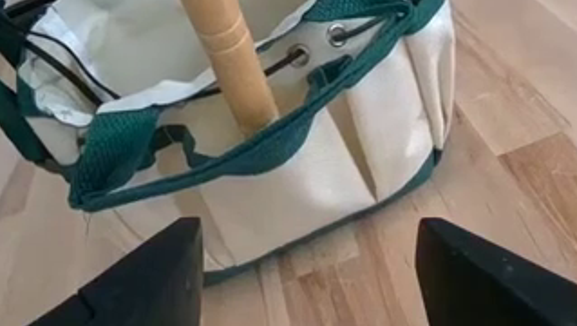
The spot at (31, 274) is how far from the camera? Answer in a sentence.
In this image, the depth of the spot at (31, 274) is roughly 15.1 in.
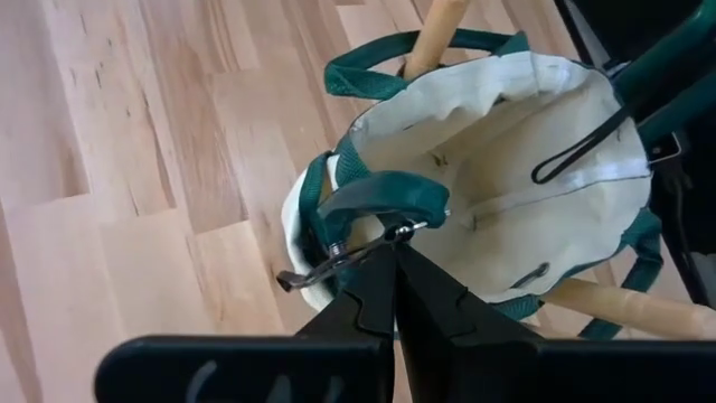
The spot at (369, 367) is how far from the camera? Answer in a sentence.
In this image, the depth of the spot at (369, 367) is roughly 1.4 in.
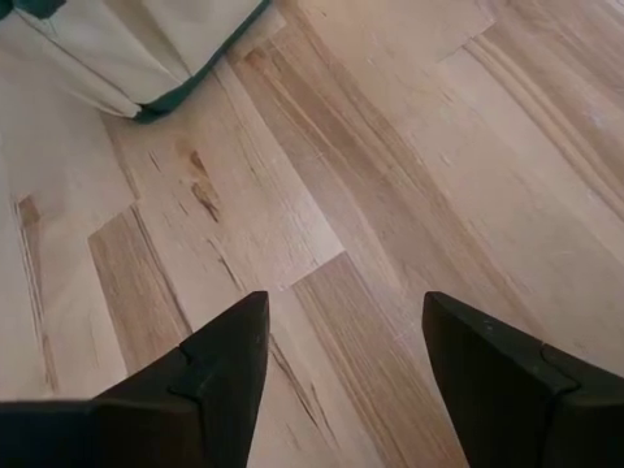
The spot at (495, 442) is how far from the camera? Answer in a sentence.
In this image, the depth of the spot at (495, 442) is roughly 2.9 in.
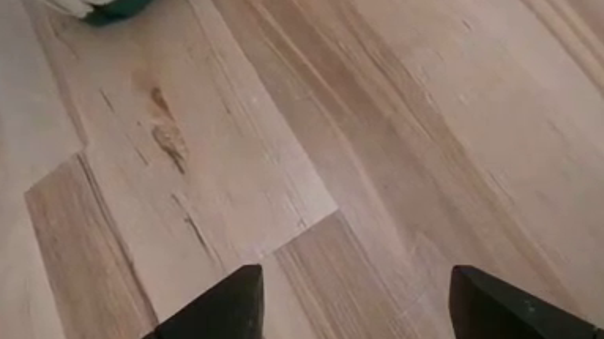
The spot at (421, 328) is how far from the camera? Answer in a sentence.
In this image, the depth of the spot at (421, 328) is roughly 6.9 in.
